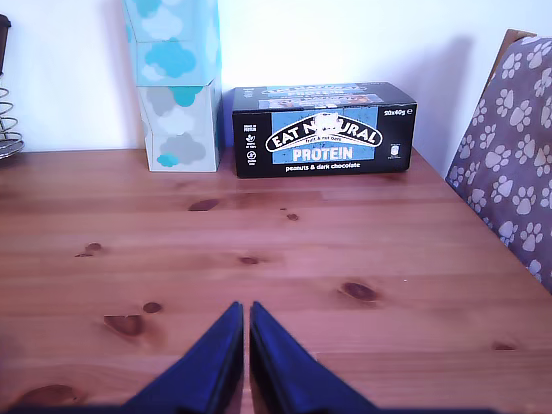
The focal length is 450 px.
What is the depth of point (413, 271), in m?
0.409
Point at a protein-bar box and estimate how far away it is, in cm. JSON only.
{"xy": [330, 128], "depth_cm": 58.1}
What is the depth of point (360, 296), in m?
0.381
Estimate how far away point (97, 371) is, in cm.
32.1
